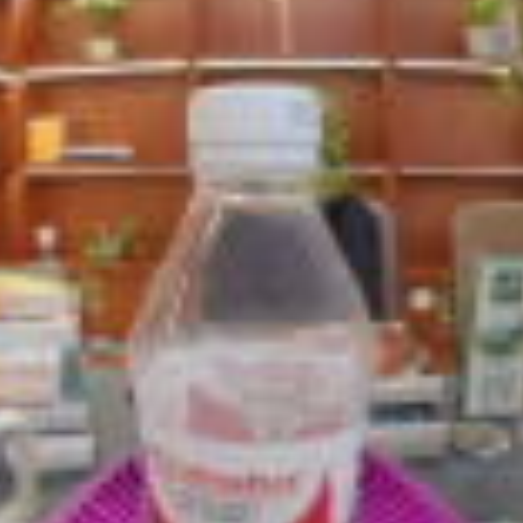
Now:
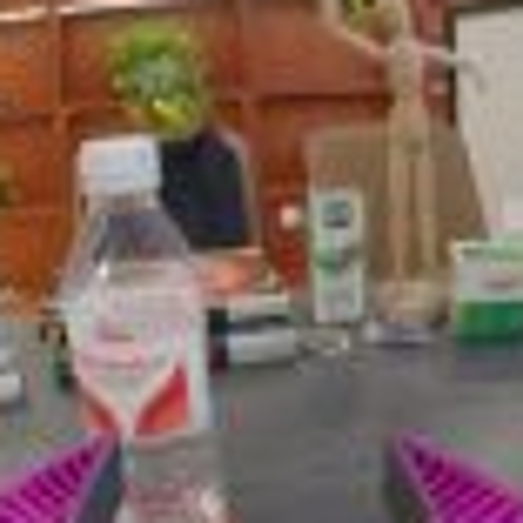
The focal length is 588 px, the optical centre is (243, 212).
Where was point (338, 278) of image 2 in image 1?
[500, 363]
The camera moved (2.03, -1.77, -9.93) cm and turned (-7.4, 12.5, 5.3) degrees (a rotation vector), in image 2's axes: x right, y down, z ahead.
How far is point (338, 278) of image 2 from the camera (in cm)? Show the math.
Same point in image 1: (500, 363)
Lens distortion: too large to triangulate
Depth by eye ≈ 57.3 cm
